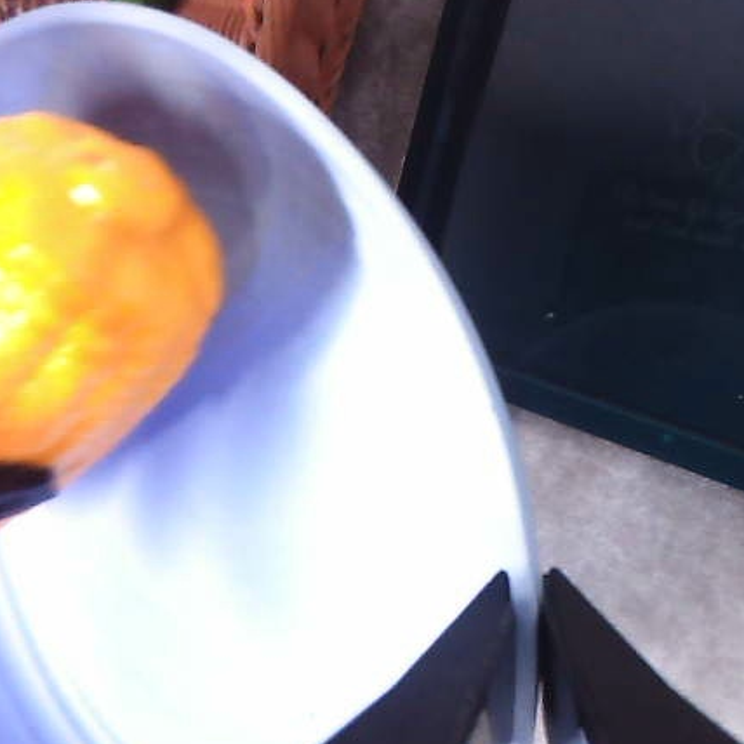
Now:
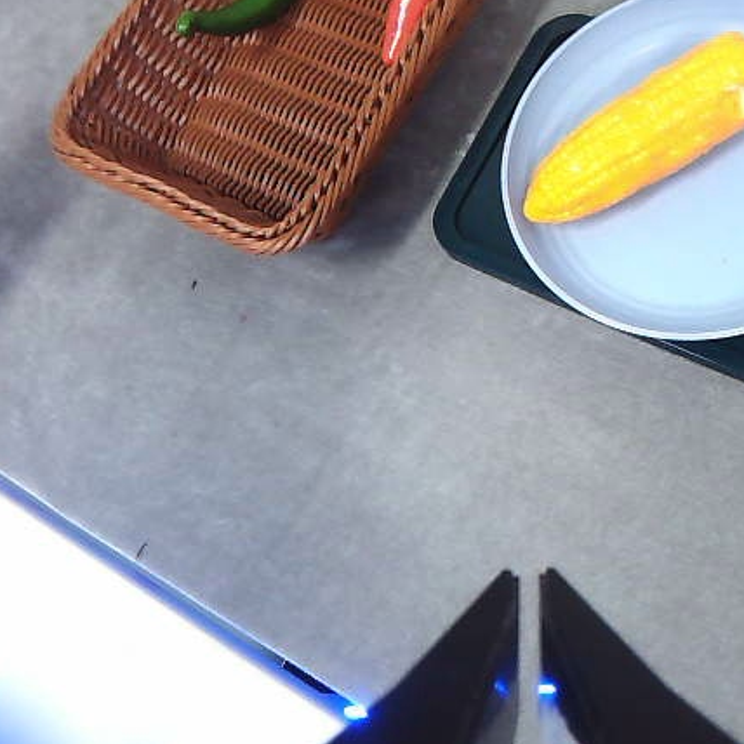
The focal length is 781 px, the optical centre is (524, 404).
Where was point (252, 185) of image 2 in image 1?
hidden
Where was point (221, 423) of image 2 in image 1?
hidden
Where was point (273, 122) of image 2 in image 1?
hidden
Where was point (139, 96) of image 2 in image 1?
hidden
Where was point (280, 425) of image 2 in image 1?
hidden
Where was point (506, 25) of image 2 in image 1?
out of view
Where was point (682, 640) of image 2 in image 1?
out of view
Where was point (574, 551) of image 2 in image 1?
out of view
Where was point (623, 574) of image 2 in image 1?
out of view
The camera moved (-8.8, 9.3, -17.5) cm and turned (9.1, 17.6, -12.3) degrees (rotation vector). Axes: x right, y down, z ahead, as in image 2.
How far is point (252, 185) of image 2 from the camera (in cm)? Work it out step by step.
Match in image 1: hidden, so can't triangulate
Depth by eye ~ 47.1 cm
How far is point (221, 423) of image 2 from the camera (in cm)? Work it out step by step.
Match in image 1: hidden, so can't triangulate
Depth by eye ~ 44.2 cm
